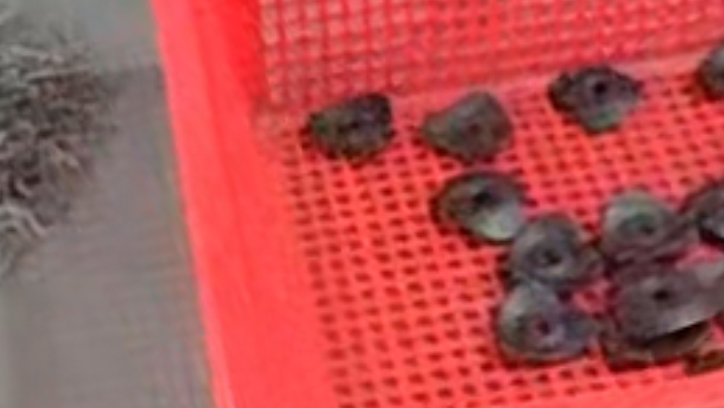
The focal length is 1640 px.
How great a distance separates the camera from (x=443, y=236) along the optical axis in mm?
640

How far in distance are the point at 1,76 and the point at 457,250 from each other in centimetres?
22.3

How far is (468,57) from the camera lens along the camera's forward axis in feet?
2.313

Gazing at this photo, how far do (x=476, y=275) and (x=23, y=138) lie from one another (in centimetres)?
20.3

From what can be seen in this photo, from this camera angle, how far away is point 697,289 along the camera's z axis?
2.028 ft

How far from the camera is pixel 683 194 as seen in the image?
65.6cm

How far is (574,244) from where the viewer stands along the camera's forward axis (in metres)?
0.638

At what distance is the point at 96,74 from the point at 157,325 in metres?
0.152

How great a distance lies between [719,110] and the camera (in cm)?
69.5

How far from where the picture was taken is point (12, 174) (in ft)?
2.189

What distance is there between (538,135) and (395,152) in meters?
0.058

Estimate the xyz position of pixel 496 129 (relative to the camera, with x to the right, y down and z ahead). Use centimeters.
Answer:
(5.5, -3.1, 69.5)

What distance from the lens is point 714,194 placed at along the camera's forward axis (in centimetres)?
65.6

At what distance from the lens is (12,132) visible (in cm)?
68.5

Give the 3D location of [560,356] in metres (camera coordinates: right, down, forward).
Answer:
(0.070, 0.054, 0.593)

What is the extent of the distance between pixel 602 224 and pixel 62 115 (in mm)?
231

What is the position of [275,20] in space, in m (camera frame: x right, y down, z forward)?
(-0.036, -0.075, 0.676)

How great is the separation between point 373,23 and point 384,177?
2.68 inches
